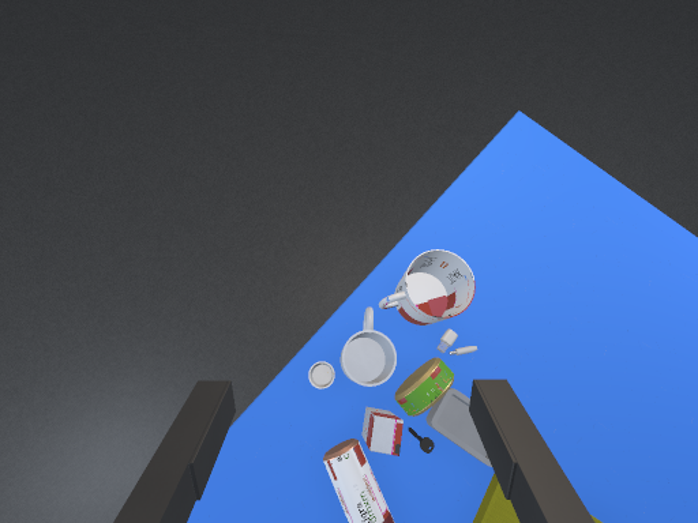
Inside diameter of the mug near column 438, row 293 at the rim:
9.0 cm
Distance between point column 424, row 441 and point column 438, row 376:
12.0 cm
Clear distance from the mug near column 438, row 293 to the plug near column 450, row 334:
1.9 cm
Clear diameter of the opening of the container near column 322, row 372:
3.3 cm
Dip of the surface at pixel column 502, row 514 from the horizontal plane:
0 deg
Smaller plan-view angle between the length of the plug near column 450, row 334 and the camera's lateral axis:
51 deg
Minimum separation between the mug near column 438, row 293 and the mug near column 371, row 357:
1.0 cm
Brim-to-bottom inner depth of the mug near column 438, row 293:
10.3 cm
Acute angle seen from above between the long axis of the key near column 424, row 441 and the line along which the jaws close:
42 deg
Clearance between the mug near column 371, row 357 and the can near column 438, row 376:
2.7 cm
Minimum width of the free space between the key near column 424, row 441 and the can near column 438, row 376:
2.9 cm
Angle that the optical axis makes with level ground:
73 deg
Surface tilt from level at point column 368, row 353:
0 deg
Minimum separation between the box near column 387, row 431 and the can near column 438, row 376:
1.4 cm
